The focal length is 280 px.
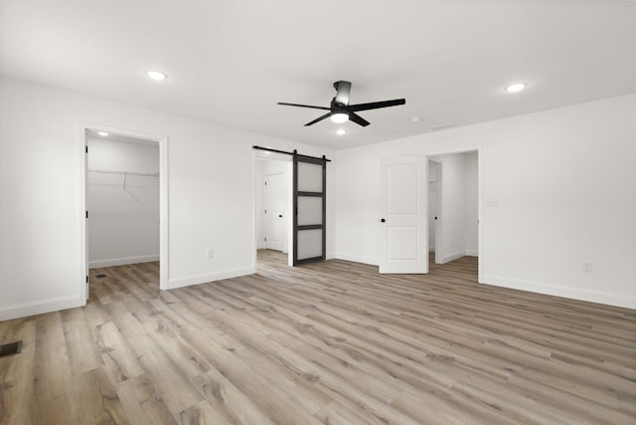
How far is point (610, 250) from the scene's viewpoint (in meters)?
3.46

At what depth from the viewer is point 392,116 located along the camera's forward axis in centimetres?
413

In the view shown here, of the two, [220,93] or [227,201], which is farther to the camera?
[227,201]

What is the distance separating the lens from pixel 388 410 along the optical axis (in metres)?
1.64

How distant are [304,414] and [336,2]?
2.61 meters

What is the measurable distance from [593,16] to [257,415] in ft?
11.4

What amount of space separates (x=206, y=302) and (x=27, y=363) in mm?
1626

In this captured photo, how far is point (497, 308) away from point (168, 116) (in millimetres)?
5114

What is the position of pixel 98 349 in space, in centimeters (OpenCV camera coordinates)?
(-186, 116, 234)

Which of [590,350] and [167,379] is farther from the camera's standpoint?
[590,350]

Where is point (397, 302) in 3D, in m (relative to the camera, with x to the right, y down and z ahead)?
(1.03, 1.15, 3.54)

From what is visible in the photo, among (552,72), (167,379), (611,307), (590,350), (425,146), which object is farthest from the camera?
(425,146)

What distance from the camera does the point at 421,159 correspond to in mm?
5043

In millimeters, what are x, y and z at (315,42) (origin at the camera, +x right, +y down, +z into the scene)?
(-21, -1414, 2293)

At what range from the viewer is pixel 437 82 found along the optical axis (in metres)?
3.00

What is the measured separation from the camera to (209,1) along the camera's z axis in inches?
72.8

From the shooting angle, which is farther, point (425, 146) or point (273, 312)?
point (425, 146)

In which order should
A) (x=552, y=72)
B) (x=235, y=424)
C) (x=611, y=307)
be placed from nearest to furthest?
(x=235, y=424)
(x=552, y=72)
(x=611, y=307)

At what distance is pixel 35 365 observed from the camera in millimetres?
2092

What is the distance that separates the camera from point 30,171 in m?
3.08

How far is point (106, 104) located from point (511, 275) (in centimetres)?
615

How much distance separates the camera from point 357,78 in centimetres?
289

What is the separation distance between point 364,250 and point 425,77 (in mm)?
3916
